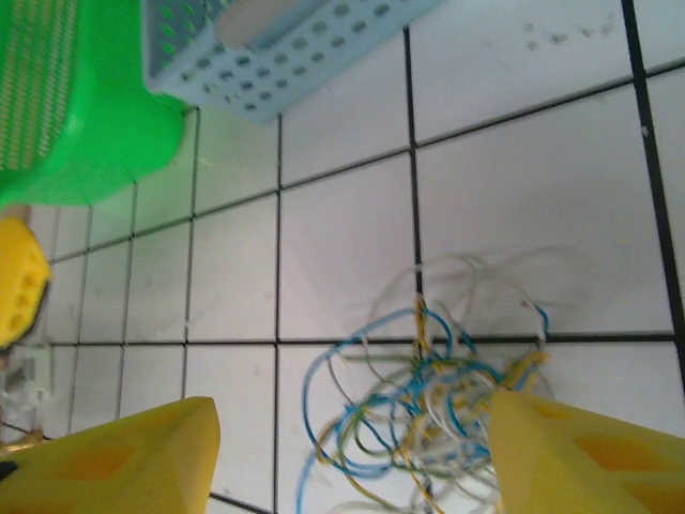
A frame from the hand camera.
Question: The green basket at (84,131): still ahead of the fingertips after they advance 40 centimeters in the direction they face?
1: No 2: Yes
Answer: 1

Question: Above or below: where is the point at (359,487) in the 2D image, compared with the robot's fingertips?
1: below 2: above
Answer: 1

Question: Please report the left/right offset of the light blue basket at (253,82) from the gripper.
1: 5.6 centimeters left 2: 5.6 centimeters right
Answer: 1

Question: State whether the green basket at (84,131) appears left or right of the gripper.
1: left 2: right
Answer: 1

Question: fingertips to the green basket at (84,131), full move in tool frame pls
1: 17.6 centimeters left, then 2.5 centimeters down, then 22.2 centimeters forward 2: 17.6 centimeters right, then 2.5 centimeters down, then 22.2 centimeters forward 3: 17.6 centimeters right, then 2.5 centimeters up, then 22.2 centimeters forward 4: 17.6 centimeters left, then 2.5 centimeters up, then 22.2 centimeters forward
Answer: 4

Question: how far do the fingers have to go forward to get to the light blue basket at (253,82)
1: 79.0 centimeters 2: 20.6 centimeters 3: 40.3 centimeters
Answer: 2

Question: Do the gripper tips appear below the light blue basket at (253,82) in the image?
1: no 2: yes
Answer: 2

